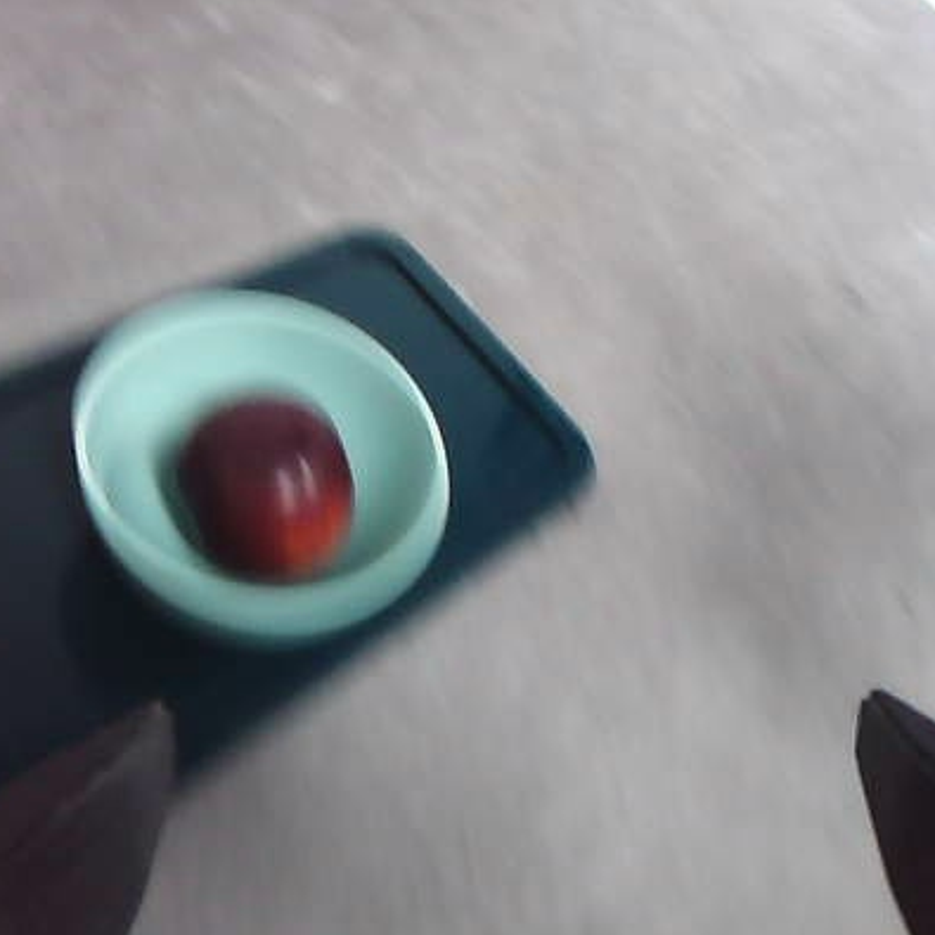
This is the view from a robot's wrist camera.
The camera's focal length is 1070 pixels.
how far is the bowl at x=195, y=351 off the gripper centerline, left or right in cm? Positive means right. -11.7
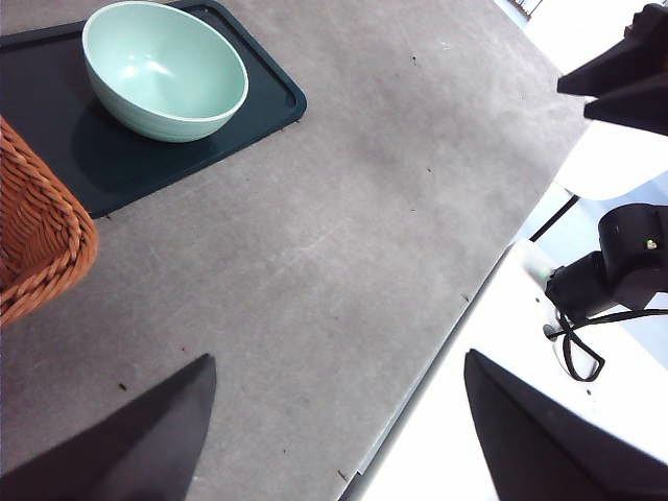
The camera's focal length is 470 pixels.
how far is the black tray at x=105, y=162 off the gripper centerline, left or right in cm? Use signs: + is right. -17.9
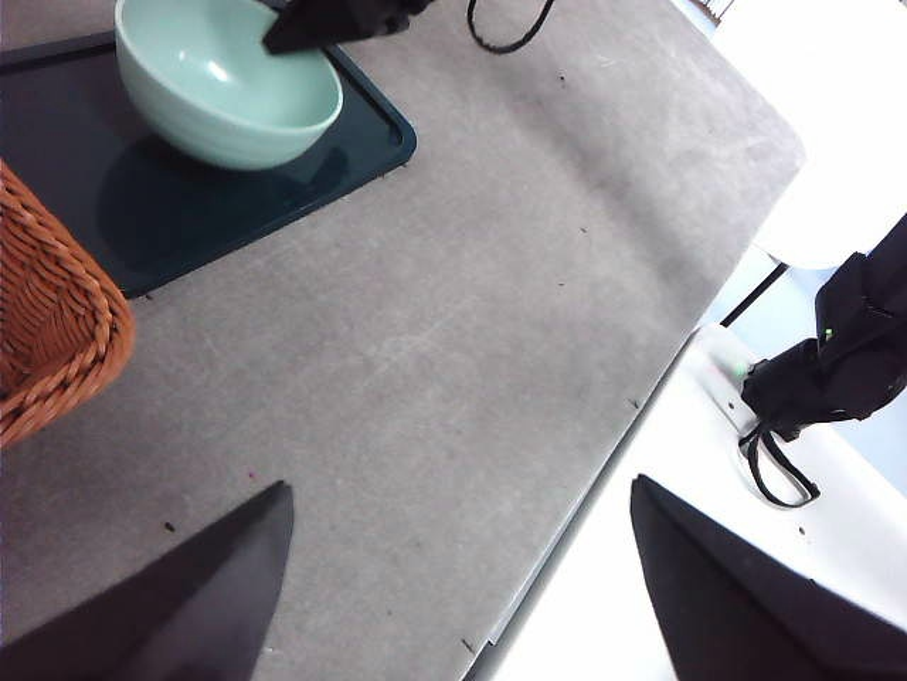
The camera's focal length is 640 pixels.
how far is the bowl at x=237, y=85 off the gripper centerline, left or right in cm? Count right as positive. -14.6
